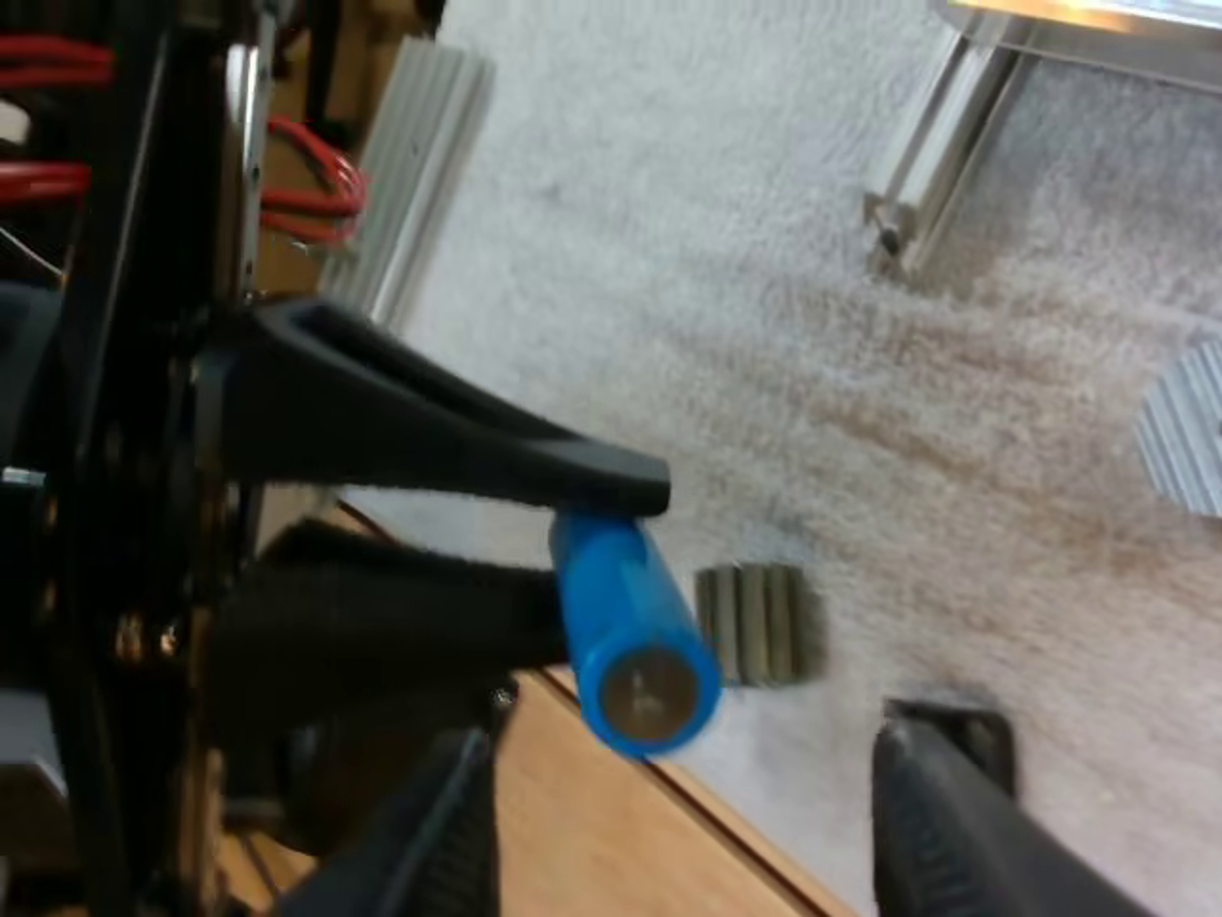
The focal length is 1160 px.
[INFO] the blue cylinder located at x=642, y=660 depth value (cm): 15.1
